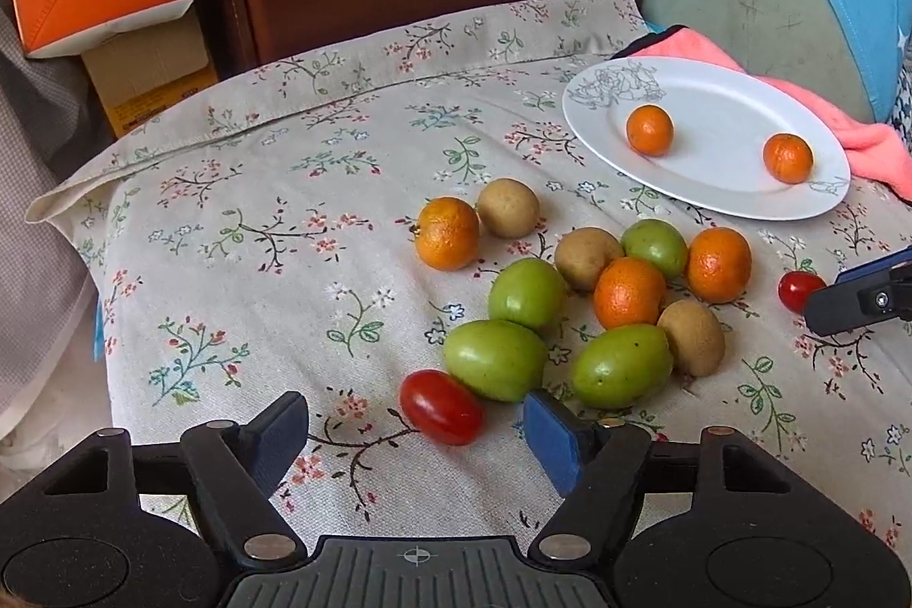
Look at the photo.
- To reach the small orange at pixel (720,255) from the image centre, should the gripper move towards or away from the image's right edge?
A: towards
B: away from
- A
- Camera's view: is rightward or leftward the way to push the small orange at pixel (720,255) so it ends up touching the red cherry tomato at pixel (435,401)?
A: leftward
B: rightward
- A
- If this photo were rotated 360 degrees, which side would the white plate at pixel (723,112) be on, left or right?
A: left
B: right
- B
